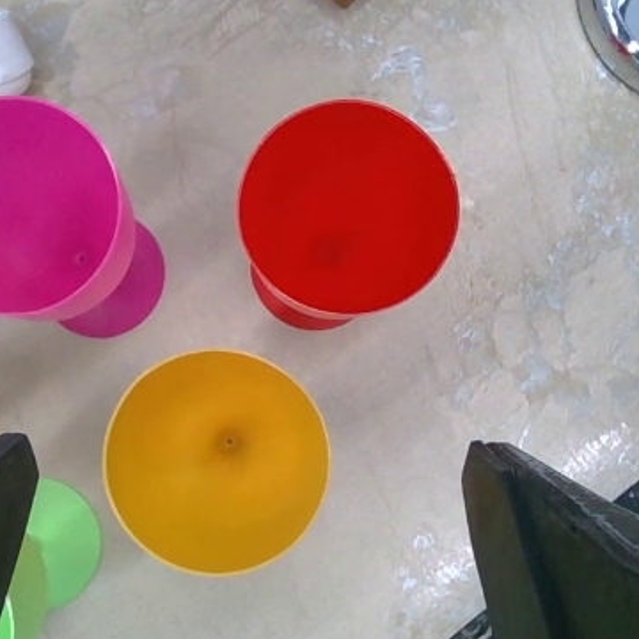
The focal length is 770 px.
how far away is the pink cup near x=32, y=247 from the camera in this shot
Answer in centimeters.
around 36.9 centimeters
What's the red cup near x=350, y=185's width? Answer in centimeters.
around 8.4 centimeters
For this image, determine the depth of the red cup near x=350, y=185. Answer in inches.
around 13.2 inches
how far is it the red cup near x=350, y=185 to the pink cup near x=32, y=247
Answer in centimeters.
around 15.7 centimeters
